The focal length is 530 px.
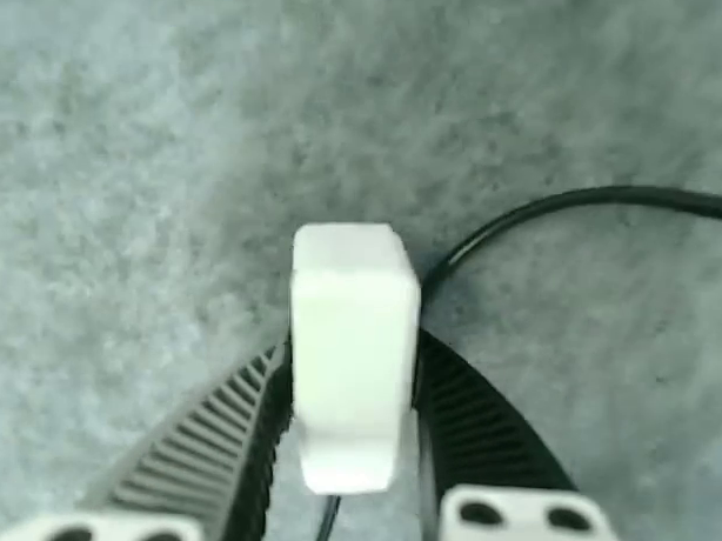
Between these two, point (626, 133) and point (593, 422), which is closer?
point (626, 133)

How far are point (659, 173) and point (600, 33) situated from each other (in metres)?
0.03

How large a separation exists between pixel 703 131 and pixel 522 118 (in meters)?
0.04

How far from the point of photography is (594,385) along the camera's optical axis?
128 millimetres

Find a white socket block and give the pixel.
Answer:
(353, 340)

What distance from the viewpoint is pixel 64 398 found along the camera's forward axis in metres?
0.12

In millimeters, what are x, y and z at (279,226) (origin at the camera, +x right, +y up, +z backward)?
(-17, 9, -109)

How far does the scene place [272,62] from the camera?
0.318 ft

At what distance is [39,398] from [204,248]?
2.12 inches

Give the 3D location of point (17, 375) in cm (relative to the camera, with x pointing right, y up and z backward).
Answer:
(-7.6, -2.3, -11.7)

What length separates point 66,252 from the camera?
107 millimetres

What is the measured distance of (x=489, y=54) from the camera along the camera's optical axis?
0.10 m

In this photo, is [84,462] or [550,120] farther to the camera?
[84,462]

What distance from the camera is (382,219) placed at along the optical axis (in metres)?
0.11

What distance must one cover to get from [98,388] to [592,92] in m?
0.12

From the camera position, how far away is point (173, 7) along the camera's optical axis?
0.09m

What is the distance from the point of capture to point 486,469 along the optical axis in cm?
8.5
